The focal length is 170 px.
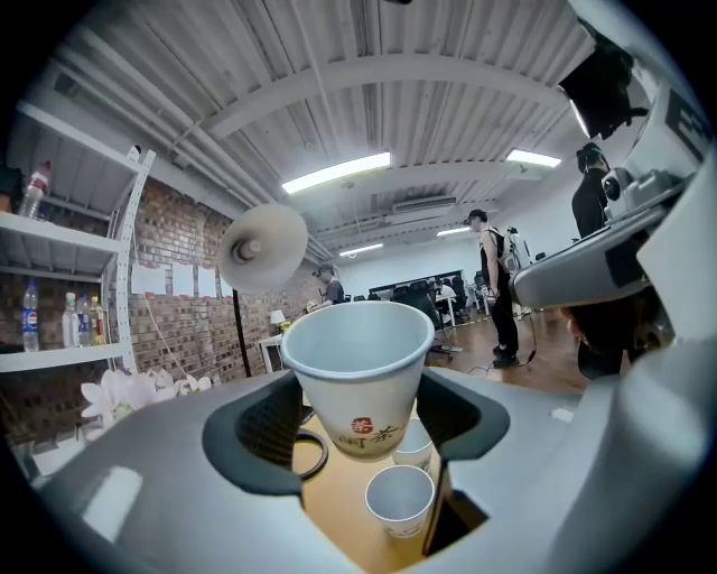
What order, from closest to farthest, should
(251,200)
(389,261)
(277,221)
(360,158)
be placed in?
1. (277,221)
2. (360,158)
3. (251,200)
4. (389,261)

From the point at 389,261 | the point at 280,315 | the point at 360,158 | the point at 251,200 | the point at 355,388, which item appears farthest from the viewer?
the point at 389,261

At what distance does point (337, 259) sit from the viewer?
519.6 centimetres

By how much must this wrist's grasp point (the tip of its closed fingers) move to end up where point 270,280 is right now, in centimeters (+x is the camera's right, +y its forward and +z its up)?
(-16.4, 17.4, 6.4)

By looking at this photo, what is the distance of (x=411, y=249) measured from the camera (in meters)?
4.88

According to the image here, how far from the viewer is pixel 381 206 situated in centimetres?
345.3

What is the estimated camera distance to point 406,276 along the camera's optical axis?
493.0cm

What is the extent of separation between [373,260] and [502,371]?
13.771 ft

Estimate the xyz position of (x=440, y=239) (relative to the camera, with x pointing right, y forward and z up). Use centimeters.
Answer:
(256.3, 475.7, 144.6)

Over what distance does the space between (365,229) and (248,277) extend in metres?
3.90

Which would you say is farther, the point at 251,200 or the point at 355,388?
the point at 251,200

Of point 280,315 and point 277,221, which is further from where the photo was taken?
point 280,315

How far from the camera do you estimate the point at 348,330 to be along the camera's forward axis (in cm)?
12.1

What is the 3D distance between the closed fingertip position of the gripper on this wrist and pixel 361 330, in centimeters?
2.5

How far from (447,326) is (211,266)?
14.592 feet

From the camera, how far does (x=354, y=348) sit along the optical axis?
121 mm

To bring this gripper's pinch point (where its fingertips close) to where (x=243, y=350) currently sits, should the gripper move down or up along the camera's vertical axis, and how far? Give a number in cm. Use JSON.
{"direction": "down", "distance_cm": 8.9}

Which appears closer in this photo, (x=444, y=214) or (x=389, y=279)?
(x=444, y=214)

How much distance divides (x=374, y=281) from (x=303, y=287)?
2.21m

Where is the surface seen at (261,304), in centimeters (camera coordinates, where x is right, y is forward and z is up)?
(-132.8, 215.8, -24.9)

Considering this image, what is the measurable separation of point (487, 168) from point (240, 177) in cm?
378.3

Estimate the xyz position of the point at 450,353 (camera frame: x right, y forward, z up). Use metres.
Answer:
(1.388, 2.213, -0.997)

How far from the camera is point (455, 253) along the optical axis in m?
4.71

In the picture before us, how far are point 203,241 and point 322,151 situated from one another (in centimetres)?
175.1

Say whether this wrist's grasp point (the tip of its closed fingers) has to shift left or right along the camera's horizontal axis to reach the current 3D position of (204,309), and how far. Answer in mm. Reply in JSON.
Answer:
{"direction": "left", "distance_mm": 1441}

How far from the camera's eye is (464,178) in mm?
2288

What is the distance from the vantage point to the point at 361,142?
5.791 feet
